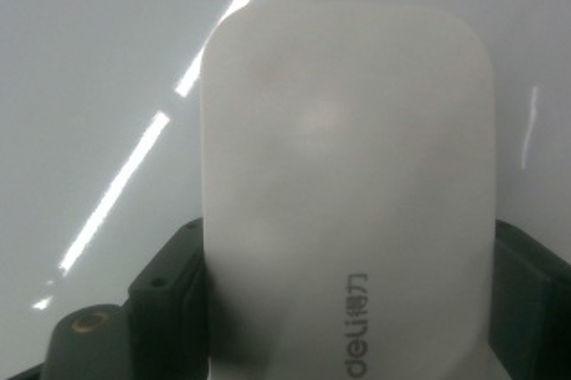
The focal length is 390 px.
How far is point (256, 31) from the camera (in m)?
0.077
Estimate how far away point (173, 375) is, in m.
0.069
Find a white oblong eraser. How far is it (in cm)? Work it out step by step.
Position in the image: (348, 224)
Opposite edges: (204, 217), (494, 217)
Span in pixels = 494 - 204 = 290 px
Real span ≈ 6.0 cm
Depth = focal length · real span / span in pixels = 390 · 6.0 / 290 = 8.1 cm
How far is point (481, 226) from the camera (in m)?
0.079
